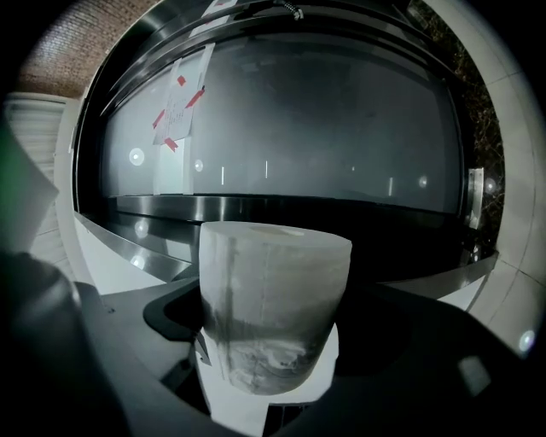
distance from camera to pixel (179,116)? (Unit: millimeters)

I'd estimate 365 mm.

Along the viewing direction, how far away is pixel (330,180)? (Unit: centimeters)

34.2 cm from the camera.

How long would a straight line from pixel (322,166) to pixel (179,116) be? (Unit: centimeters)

Straight line: 57.1 cm.

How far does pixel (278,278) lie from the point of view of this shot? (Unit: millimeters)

Looks like 49 mm.

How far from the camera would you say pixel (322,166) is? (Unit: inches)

It's 13.3 in away.

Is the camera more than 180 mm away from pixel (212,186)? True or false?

True.

